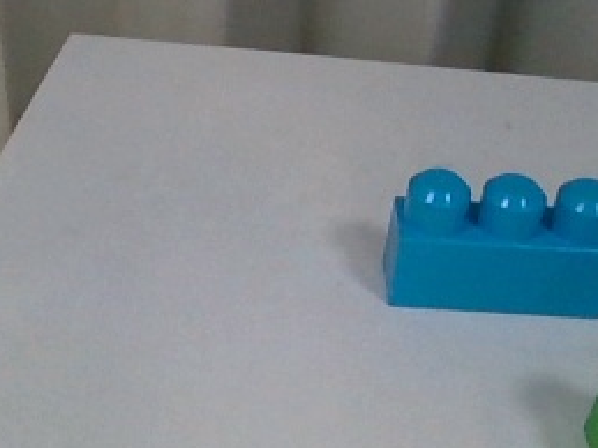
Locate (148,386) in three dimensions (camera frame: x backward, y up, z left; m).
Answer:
(-0.363, -0.064, 0.059)

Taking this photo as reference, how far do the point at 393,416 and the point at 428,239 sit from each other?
75 millimetres

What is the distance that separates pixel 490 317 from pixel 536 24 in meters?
0.352

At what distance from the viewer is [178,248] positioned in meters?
0.436

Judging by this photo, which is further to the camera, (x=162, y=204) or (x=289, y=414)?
(x=162, y=204)

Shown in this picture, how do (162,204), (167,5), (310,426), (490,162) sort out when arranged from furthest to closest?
(167,5) > (490,162) > (162,204) > (310,426)

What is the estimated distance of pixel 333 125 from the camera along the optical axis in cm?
55.8

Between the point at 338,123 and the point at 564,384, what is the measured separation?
9.24 inches

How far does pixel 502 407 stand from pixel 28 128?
0.996 ft

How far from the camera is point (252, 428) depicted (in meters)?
0.350

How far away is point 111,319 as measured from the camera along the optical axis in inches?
15.44

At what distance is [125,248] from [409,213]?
135mm

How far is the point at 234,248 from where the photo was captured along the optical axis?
0.439 m

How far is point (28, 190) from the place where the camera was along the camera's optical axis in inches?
18.32

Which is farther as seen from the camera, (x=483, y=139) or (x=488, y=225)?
(x=483, y=139)

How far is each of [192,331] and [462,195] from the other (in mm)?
126

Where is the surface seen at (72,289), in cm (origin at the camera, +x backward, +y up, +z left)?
(-40.5, -2.9, 10.0)

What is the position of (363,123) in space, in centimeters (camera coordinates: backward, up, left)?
(-56.6, 6.2, -3.9)

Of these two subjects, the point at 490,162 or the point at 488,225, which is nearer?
the point at 488,225

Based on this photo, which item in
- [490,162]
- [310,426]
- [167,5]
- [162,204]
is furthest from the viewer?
[167,5]

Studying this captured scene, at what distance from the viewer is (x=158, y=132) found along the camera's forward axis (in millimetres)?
525

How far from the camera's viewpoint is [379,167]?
51.3cm

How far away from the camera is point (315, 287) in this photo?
1.374 feet
